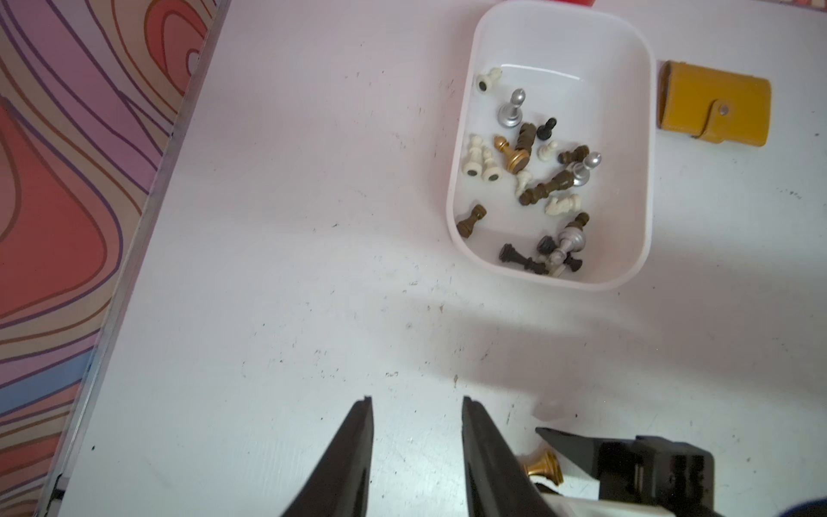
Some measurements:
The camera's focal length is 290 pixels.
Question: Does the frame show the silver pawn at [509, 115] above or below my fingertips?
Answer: above

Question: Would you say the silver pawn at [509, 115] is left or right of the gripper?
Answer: right

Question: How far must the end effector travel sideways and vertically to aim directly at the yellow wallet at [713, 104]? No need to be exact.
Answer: right 313 mm, then up 82 mm

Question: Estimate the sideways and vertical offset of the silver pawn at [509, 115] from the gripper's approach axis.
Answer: right 101 mm, then up 72 mm

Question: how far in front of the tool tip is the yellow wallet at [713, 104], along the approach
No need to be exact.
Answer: 271 mm

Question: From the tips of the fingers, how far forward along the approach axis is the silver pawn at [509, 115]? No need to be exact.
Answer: 273 mm

